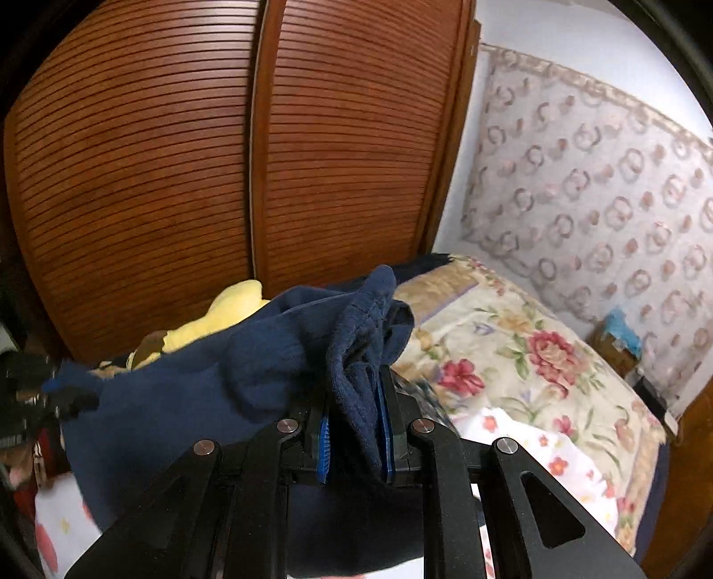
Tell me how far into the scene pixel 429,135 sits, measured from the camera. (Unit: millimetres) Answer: 953 millimetres
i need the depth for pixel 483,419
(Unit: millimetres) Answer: 588 millimetres
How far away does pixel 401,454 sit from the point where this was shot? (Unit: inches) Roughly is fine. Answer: 3 inches
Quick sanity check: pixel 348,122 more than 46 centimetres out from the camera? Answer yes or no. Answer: yes
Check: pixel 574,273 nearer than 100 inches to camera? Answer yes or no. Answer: yes
